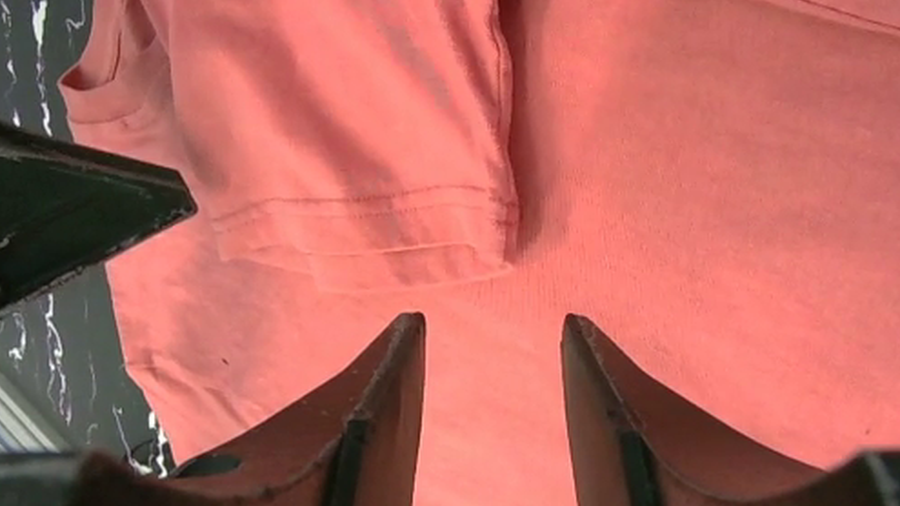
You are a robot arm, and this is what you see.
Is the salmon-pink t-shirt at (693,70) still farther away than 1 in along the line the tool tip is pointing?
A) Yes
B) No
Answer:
A) Yes
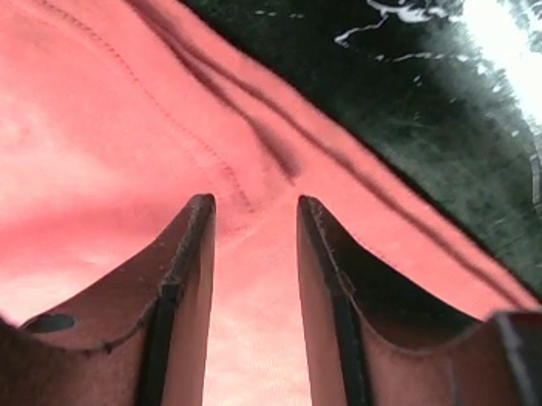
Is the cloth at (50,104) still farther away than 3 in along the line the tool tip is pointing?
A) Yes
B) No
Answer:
B) No
